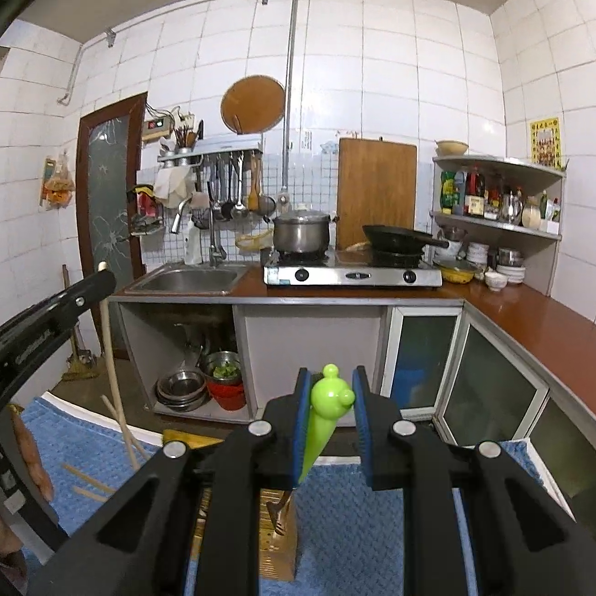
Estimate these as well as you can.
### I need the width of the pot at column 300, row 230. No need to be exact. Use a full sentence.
From the image, the width of the pot at column 300, row 230 is estimated at 23 cm.

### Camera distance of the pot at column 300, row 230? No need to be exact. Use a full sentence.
The depth of the pot at column 300, row 230 is 112 cm.

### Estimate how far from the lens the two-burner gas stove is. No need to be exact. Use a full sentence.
In this image, the depth of the two-burner gas stove is roughly 109 cm.

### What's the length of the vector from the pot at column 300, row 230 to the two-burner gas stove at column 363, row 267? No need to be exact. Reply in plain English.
Straight-line distance, the pot at column 300, row 230 to the two-burner gas stove at column 363, row 267: 30 cm.

